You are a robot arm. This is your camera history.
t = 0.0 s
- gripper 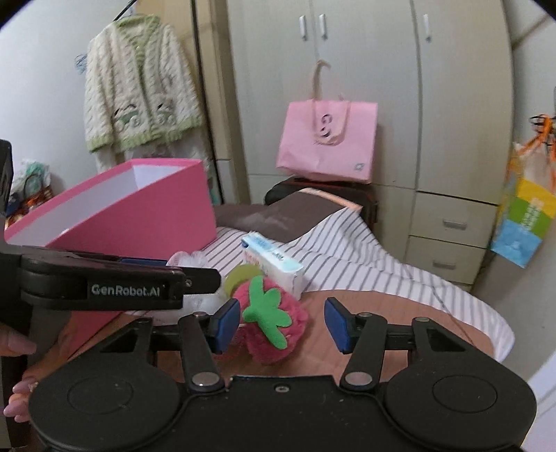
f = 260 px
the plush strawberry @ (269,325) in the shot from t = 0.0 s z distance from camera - 175 millimeters
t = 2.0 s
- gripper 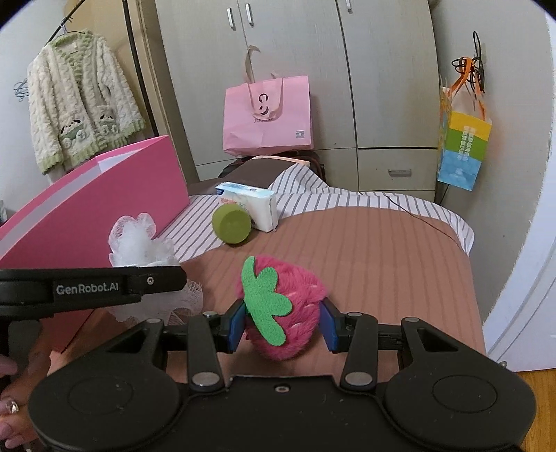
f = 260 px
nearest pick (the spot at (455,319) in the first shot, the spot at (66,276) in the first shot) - the spot at (66,276) in the first shot
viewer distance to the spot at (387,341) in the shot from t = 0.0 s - 83 millimeters
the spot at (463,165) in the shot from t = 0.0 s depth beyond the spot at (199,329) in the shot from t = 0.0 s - 624 millimeters
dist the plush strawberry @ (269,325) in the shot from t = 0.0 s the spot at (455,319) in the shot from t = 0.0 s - 176 millimeters
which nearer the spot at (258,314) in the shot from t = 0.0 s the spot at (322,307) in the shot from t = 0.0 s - the spot at (258,314) in the shot from t = 0.0 s
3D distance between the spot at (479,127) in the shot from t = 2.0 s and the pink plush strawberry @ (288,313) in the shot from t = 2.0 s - 596 millimeters
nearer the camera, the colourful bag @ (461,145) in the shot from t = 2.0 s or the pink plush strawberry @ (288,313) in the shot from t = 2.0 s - the pink plush strawberry
